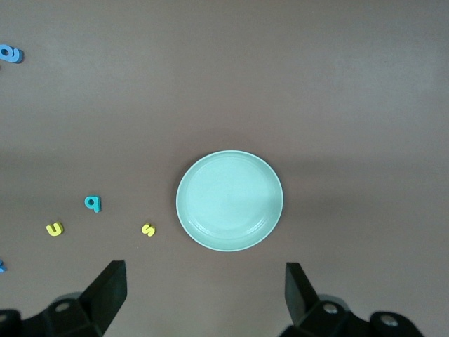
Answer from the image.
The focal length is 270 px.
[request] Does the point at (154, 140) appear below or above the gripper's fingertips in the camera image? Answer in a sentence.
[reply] In the camera image, the point at (154, 140) is above the gripper's fingertips.
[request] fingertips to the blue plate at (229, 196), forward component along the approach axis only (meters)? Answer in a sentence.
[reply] Ignoring sideways offset, the blue plate at (229, 196) is ahead of the fingertips along the gripper's axis by 0.357 m.
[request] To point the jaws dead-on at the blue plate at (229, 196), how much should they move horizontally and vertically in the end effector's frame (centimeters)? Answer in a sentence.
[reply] It's 2.1 cm to the right and 3.4 cm down in the gripper's frame.
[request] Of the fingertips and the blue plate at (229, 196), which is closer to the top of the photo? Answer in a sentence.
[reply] The blue plate at (229, 196) is closer to the top edge than the fingertips.
